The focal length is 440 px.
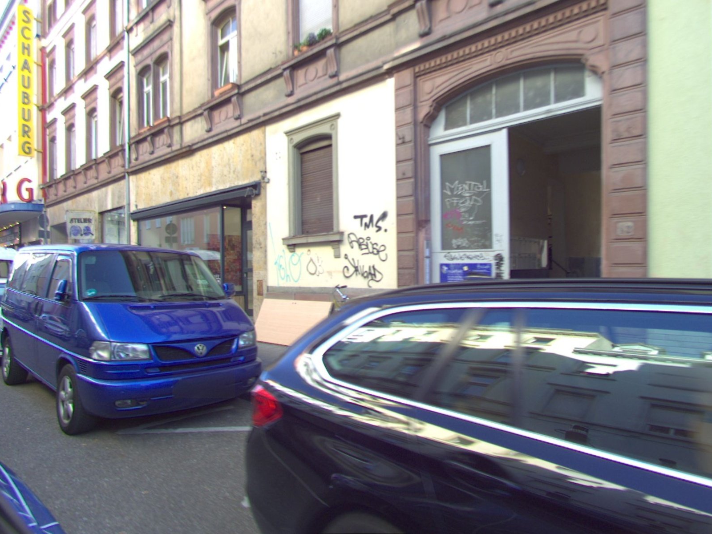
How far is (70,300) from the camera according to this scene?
4.46 m

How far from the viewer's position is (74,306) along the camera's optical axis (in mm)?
4343

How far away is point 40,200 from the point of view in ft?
66.6

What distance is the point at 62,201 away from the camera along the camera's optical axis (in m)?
18.2

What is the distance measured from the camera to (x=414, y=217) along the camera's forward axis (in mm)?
6482

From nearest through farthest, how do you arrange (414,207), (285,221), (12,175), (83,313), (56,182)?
(83,313), (414,207), (285,221), (56,182), (12,175)

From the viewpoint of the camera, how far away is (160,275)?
6002 millimetres

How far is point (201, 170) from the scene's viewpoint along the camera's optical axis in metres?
10.8

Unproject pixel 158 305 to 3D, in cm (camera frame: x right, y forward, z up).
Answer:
(-198, 450, -38)

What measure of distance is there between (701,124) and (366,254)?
448cm

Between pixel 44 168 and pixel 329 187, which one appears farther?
pixel 44 168

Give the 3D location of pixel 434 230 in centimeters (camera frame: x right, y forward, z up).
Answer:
(117, 655, 53)

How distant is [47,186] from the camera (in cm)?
1966

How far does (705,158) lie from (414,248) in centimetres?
348

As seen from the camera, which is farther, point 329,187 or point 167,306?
point 329,187

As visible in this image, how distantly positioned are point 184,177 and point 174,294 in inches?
281

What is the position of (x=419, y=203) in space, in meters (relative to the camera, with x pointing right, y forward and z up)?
(0.94, 6.50, 0.92)

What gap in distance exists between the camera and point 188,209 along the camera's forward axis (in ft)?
36.2

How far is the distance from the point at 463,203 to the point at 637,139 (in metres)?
2.27

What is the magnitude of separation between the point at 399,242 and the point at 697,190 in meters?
3.57

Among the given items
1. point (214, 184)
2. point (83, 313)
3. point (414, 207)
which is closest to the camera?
point (83, 313)

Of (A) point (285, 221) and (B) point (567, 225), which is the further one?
(B) point (567, 225)

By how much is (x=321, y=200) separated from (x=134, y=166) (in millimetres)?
8136
